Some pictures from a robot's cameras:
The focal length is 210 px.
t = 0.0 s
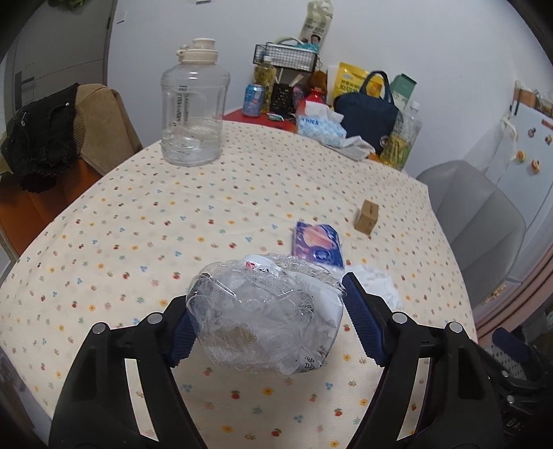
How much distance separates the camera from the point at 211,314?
80 mm
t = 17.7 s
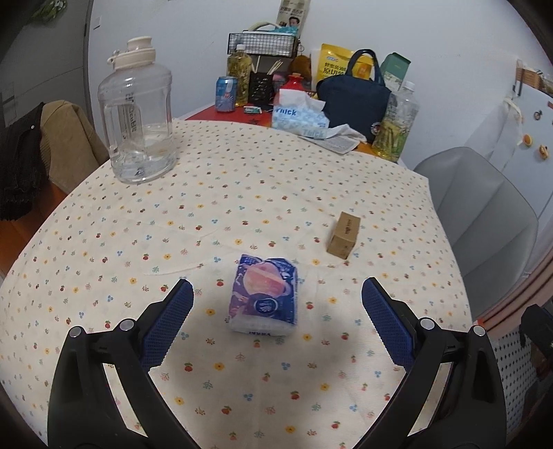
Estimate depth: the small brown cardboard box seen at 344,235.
225 mm
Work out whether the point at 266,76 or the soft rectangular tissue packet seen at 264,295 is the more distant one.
the point at 266,76
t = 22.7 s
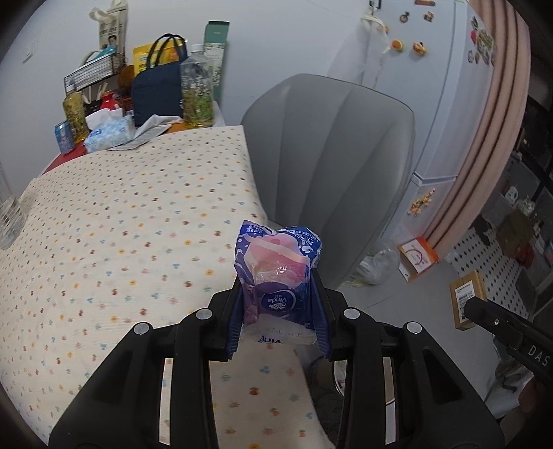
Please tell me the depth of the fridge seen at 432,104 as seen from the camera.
569 mm
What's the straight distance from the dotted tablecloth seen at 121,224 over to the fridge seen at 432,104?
1003 mm
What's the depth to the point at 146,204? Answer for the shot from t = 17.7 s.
254 mm
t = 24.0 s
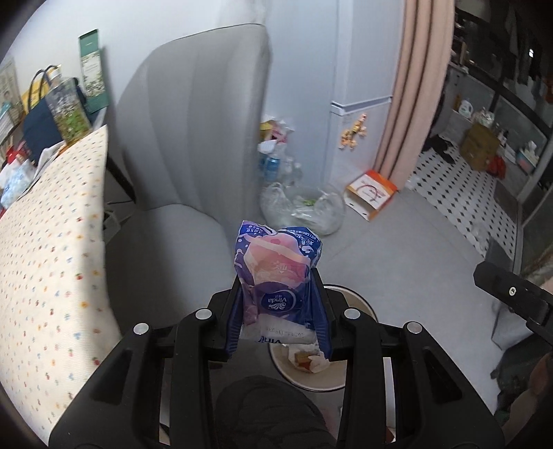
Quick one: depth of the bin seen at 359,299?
431 mm
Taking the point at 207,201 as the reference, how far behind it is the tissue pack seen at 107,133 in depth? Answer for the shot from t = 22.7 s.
93 mm
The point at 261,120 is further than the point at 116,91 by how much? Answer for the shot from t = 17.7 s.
384 mm
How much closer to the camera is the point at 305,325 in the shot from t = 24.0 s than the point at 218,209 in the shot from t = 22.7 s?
168 mm
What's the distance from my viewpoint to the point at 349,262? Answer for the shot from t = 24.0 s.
935 mm
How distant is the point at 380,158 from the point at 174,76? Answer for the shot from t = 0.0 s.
621 mm
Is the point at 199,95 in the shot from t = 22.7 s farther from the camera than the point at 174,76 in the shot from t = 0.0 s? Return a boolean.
true
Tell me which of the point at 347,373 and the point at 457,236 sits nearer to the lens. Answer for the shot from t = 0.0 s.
the point at 347,373
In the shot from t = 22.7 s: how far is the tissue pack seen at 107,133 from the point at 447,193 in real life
1545 mm
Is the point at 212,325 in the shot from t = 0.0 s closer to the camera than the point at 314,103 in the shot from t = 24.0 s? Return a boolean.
true
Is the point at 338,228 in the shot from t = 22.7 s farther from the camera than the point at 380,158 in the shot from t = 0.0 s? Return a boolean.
false
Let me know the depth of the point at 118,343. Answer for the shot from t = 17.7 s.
50 mm
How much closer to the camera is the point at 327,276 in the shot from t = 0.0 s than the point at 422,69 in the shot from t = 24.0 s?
497 mm
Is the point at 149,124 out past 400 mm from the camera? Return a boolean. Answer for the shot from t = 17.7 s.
false
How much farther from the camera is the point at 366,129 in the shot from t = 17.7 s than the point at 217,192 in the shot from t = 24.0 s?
103 mm
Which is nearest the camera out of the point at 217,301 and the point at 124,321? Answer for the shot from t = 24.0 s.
the point at 217,301
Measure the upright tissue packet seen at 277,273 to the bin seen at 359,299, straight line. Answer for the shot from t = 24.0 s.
400 mm
